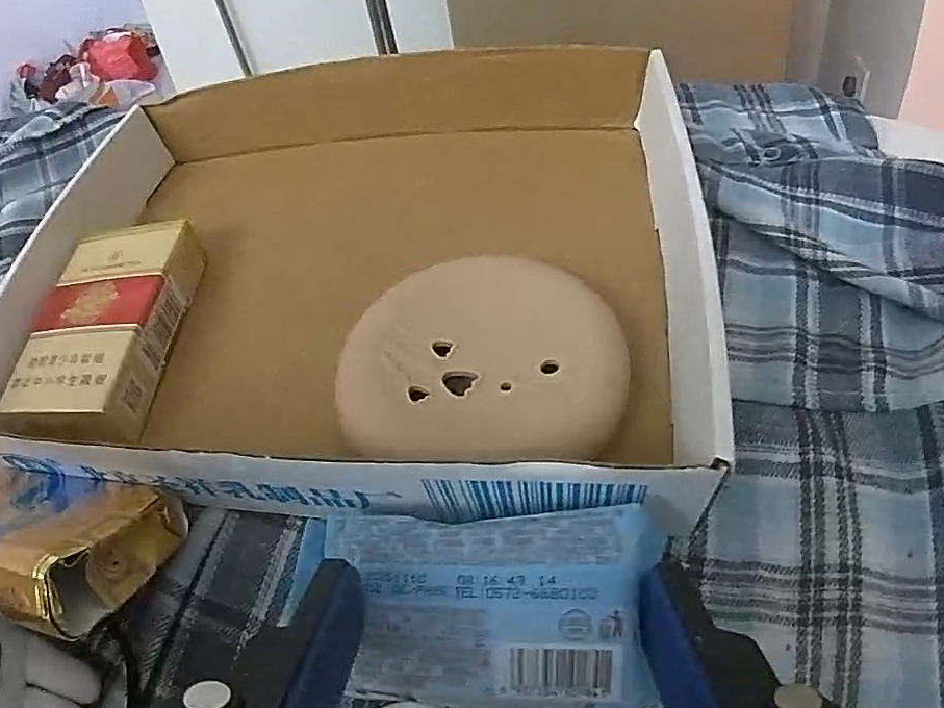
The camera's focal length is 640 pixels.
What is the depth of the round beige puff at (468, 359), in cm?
17.6
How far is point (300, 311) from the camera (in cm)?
20.8
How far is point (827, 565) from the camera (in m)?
0.14
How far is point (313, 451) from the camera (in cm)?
17.6
